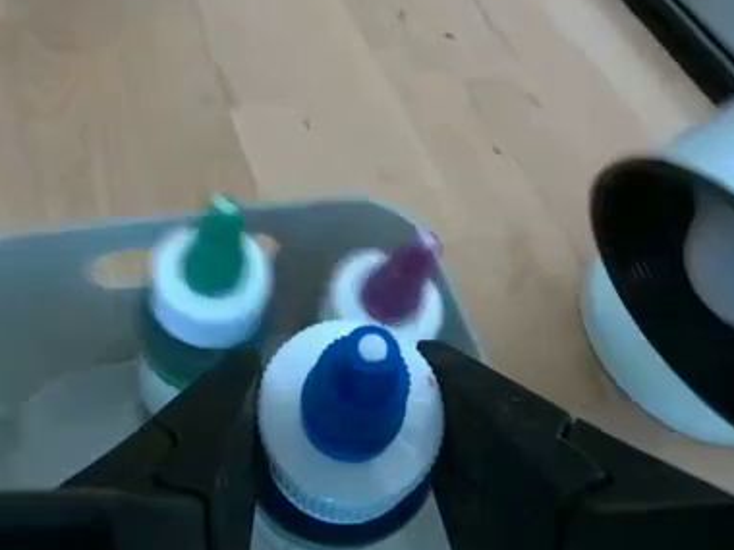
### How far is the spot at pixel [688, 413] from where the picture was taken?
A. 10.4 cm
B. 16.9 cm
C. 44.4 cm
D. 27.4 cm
D

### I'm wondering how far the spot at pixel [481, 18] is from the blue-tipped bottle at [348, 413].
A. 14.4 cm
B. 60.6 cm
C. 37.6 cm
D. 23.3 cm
C

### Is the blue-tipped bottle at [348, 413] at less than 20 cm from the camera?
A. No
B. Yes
B

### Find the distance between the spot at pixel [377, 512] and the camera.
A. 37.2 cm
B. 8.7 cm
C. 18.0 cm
B

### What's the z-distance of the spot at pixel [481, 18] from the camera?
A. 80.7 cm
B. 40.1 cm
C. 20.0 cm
B

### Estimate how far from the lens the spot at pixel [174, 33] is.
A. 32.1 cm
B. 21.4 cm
A

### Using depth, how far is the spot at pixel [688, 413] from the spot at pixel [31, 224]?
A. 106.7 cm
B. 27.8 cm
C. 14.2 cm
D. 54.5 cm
B

